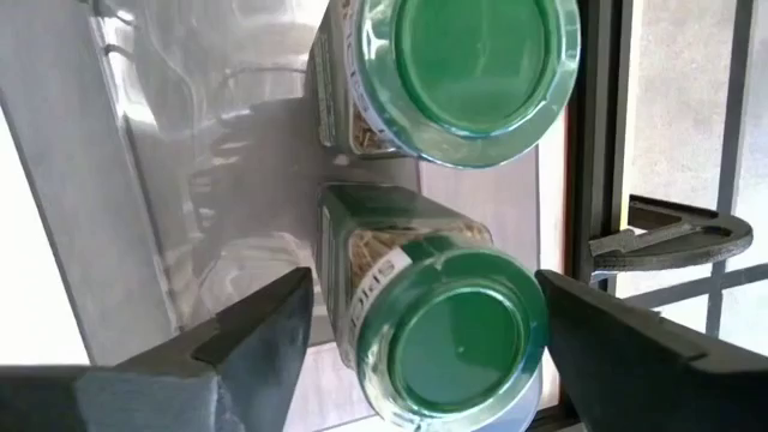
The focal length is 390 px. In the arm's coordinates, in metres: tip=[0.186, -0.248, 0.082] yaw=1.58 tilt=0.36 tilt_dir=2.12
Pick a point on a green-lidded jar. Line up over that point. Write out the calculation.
Green-lidded jar: at (436, 300)
Where the gripper would land: (426, 284)
Error right in the image ≈ -0.010 m (measured parallel to the ground, though from here the point appears right of the landing spot)
Error up in the image ≈ 0.008 m (measured parallel to the ground, though from here the point appears below the landing spot)
Image right, in the arm's axes = (cos(yaw), sin(yaw)) = (cos(1.58), sin(1.58)) = (-0.009, 1.000)
Image up, in the arm's axes = (-sin(yaw), cos(yaw)) = (-1.000, -0.009)
Move = error right × image right + error up × image up = -0.010 × (-0.009, 1.000) + 0.008 × (-1.000, -0.009) = (-0.008, -0.010) m
New position = tip + move = (0.186, -0.248) + (-0.008, -0.010) = (0.178, -0.258) m
Length of the move = √((-0.008)² + (-0.010)²) = 0.013 m
Lined up before the move (within 0.02 m)? 0.013 < 0.02, so yes
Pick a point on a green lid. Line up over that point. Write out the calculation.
Green lid: at (471, 43)
Where the gripper would land: (426, 284)
Error right in the image ≈ -0.004 m
Error up in the image ≈ 0.057 m
Image right, in the arm's axes = (cos(yaw), sin(yaw)) = (cos(1.58), sin(1.58)) = (-0.009, 1.000)
Image up, in the arm's axes = (-sin(yaw), cos(yaw)) = (-1.000, -0.009)
Move = error right × image right + error up × image up = -0.004 × (-0.009, 1.000) + 0.057 × (-1.000, -0.009) = (-0.057, -0.005) m
New position = tip + move = (0.186, -0.248) + (-0.057, -0.005) = (0.129, -0.253) m
Length of the move = √((-0.057)² + (-0.005)²) = 0.057 m
Lined up before the move (within 0.02 m)? 0.057 ≥ 0.02, so no
